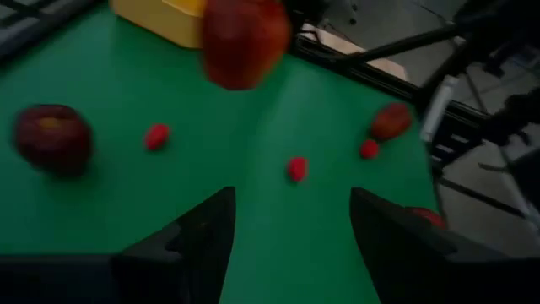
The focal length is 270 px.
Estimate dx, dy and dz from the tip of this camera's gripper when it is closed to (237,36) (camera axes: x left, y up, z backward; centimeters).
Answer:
(3.6, 10.9, -9.8)

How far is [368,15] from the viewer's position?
315.6 centimetres

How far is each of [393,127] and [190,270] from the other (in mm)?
509

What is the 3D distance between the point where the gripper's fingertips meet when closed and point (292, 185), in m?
0.315

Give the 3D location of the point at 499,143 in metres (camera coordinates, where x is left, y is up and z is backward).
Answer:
(-0.606, 0.031, -0.721)

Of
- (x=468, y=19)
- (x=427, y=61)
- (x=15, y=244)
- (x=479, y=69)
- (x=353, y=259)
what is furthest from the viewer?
(x=479, y=69)

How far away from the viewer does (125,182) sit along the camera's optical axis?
34.2cm

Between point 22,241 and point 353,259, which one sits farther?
point 353,259

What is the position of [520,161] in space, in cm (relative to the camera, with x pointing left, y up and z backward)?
(-207.9, -5.7, -226.6)

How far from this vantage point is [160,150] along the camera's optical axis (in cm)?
38.4

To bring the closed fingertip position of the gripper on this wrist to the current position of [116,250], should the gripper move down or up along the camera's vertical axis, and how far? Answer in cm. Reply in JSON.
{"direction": "down", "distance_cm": 8.5}

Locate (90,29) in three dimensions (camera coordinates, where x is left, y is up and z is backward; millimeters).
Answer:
(318, 219, -474)

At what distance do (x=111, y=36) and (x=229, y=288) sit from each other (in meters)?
0.464

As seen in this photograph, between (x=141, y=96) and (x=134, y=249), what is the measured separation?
421 millimetres

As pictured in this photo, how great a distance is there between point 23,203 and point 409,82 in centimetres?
81.5

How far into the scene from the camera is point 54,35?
0.440 metres

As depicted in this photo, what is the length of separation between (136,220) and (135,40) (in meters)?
0.345

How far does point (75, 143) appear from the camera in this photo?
0.924 ft

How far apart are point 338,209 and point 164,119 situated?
301mm

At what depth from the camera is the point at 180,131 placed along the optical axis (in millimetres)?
413

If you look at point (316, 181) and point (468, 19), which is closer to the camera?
point (316, 181)

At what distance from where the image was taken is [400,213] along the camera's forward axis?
0.269 ft

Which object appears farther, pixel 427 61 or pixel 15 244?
pixel 427 61

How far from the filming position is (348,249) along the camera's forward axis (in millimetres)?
389

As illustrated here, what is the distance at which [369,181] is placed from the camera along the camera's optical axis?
0.480m

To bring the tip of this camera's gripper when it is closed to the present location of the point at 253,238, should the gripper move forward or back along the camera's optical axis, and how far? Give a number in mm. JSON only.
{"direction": "forward", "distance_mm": 244}

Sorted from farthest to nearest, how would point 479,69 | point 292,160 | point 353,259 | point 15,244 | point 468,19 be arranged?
point 479,69 → point 468,19 → point 292,160 → point 353,259 → point 15,244
